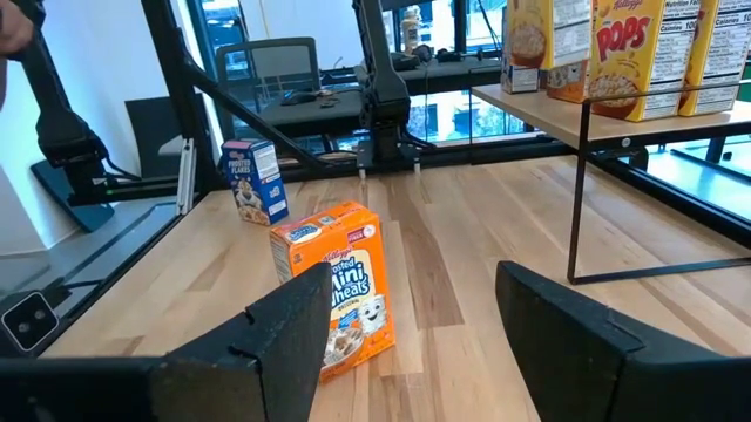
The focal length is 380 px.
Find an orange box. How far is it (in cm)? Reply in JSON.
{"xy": [335, 238], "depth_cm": 27.0}
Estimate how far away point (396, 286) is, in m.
0.41
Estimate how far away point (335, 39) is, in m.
2.96
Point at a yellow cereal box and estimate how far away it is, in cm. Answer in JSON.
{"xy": [548, 40], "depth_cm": 32.7}
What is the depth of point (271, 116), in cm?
115.8
